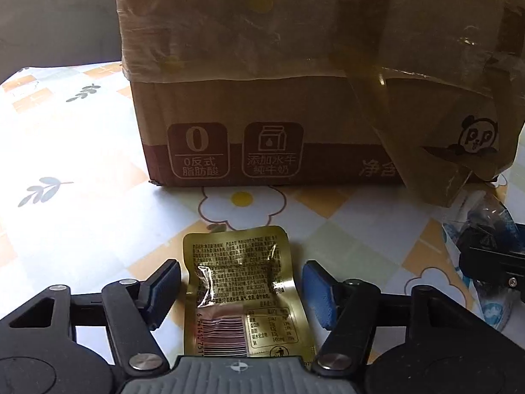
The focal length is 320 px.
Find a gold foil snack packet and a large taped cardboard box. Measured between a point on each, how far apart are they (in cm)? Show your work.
Gold foil snack packet: pixel (242, 309), depth ≈ 13.7 cm
Large taped cardboard box: pixel (302, 42), depth ≈ 14.0 cm
Gap across the image ≈ 12.7 cm
Depth gap = 14.0 - 13.7 = 0.3 cm
Distance = √(gap across the image² + depth gap²) = √(12.7² + 0.3²) = 12.7 cm
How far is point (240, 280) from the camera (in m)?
0.15
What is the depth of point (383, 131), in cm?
17.0
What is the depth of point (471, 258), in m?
0.14
